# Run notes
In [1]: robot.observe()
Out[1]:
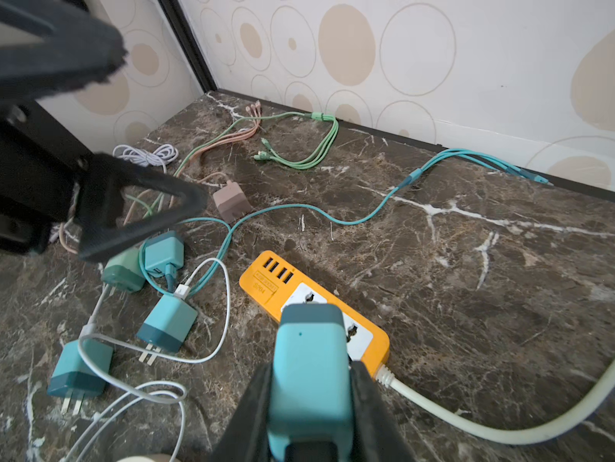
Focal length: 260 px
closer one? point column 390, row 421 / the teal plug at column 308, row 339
point column 390, row 421

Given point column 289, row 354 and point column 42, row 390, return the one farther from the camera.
point column 42, row 390

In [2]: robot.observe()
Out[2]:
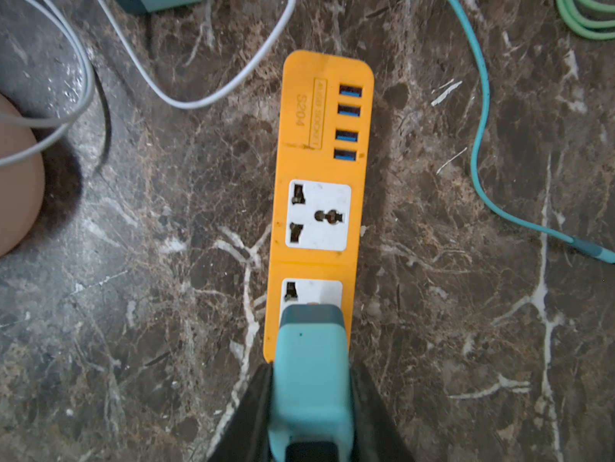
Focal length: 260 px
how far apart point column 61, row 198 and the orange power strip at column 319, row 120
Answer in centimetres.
15.4

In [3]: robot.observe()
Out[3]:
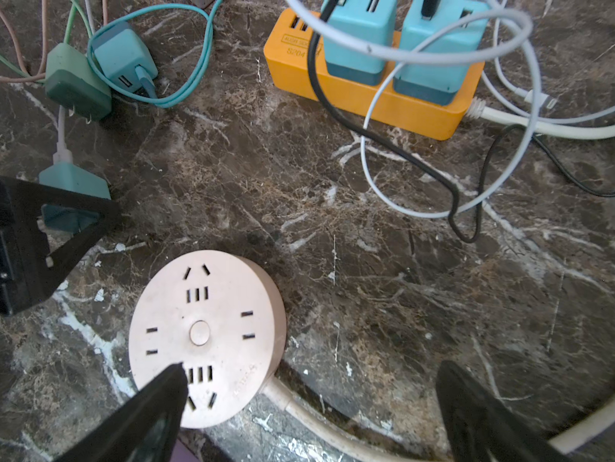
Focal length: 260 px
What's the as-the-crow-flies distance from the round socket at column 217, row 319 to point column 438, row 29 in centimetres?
19.9

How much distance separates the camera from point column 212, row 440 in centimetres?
17.9

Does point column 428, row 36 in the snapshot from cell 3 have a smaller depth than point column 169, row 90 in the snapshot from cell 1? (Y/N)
Y

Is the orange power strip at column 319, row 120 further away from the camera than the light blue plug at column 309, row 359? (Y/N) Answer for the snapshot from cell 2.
Y

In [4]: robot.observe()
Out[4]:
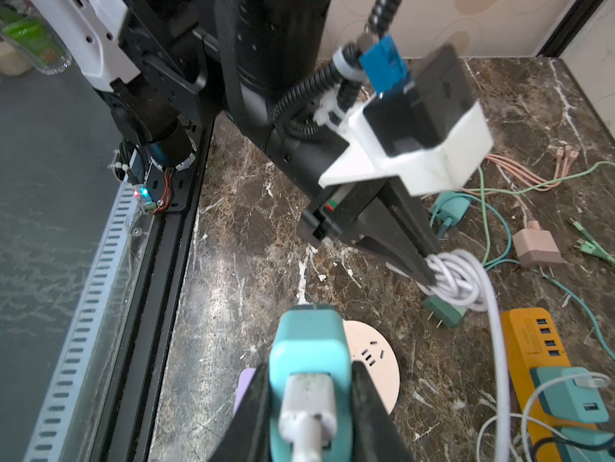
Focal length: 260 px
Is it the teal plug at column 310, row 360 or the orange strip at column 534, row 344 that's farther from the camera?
orange strip

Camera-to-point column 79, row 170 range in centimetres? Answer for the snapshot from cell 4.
43.0

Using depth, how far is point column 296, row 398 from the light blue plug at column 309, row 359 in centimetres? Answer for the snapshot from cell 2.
1.3

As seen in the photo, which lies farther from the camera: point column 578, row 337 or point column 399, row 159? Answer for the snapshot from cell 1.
point column 399, row 159

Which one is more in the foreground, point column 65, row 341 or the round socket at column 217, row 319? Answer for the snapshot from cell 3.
round socket at column 217, row 319

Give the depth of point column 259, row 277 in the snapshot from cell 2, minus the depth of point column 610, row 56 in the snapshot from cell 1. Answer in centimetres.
-6.7

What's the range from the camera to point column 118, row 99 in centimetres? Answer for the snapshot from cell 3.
25.8

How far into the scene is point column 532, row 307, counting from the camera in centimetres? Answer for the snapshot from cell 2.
19.6

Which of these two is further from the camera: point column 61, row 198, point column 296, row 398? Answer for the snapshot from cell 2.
point column 61, row 198

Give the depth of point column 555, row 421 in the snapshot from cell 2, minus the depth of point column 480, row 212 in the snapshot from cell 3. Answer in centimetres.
2.8

